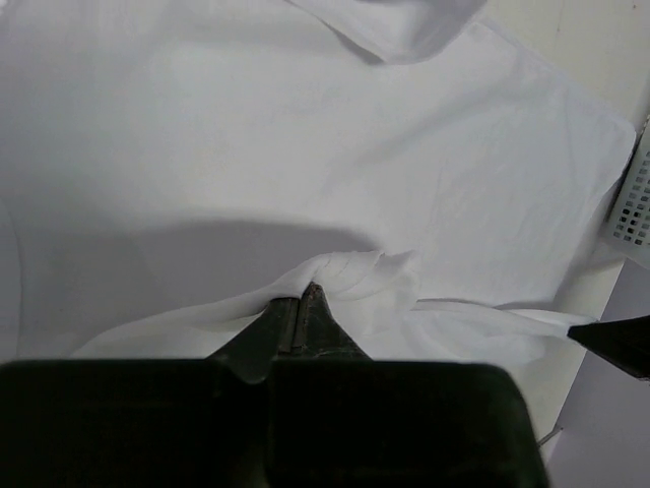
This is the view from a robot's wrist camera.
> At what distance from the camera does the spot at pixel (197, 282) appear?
roughly 0.206 m
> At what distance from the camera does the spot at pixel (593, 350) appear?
roughly 0.450 m
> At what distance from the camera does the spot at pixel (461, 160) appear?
roughly 0.298 m
